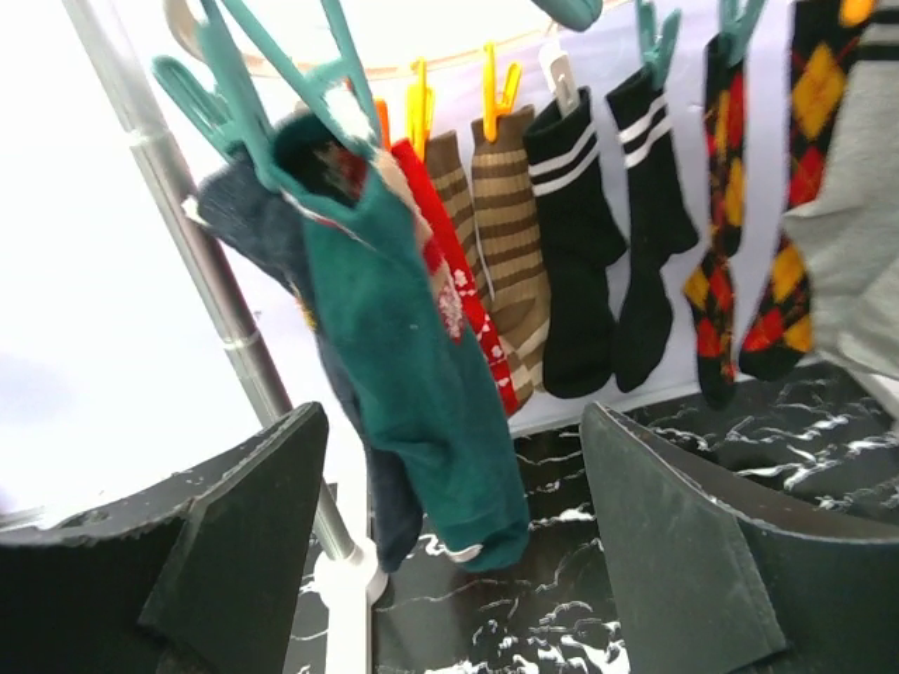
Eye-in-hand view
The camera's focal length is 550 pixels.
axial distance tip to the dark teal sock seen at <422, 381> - 0.038 metres
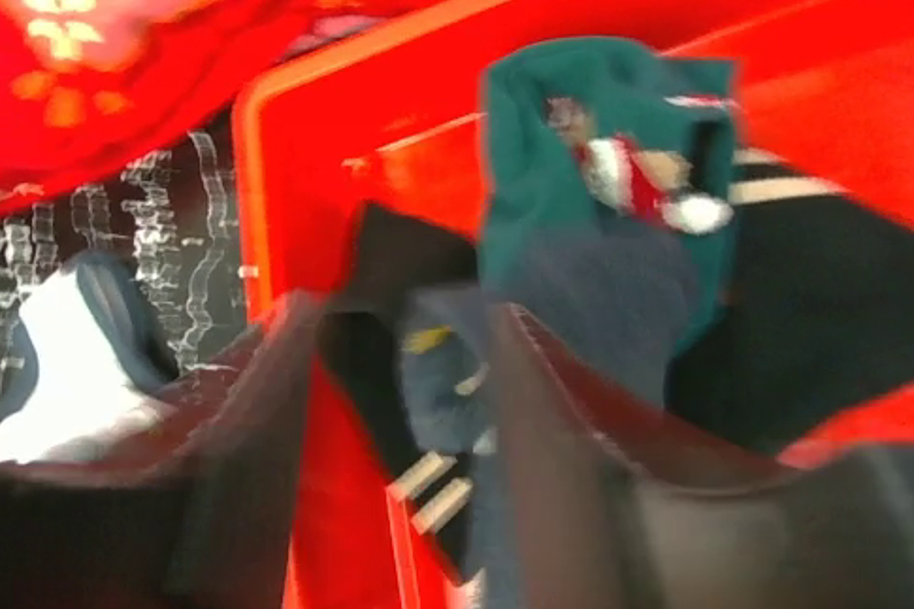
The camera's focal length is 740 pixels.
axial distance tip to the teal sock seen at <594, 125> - 0.135 metres
